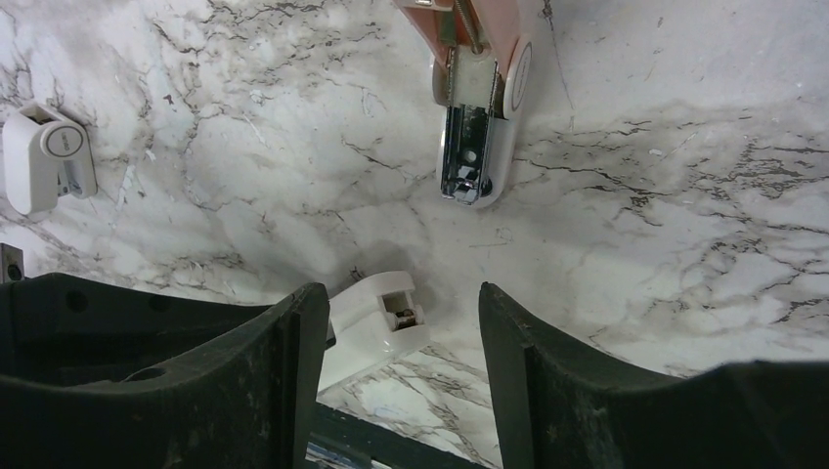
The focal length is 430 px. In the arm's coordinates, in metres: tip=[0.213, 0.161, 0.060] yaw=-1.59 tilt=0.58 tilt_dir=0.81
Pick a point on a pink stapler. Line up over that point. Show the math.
Pink stapler: at (479, 90)
Going straight down, the gripper lands at: (452, 232)
Offset right in the picture ≈ 0.015 m
Offset up in the picture ≈ 0.064 m
Picture right, in the arm's axes = (cos(yaw), sin(yaw)) = (cos(-1.59), sin(-1.59)) = (-0.019, -1.000)
Picture up, in the arm's axes = (-sin(yaw), cos(yaw)) = (1.000, -0.019)
Move = offset right · picture right + offset up · picture up = 0.015 · (-0.019, -1.000) + 0.064 · (1.000, -0.019) = (0.064, -0.016) m
Goal = tip + move = (0.213, 0.161) + (0.064, -0.016) = (0.277, 0.145) m
Length of the move = √(0.064² + (-0.016)²) = 0.066 m
Lined up before the move (within 0.02 m)? 0.066 ≥ 0.02, so no
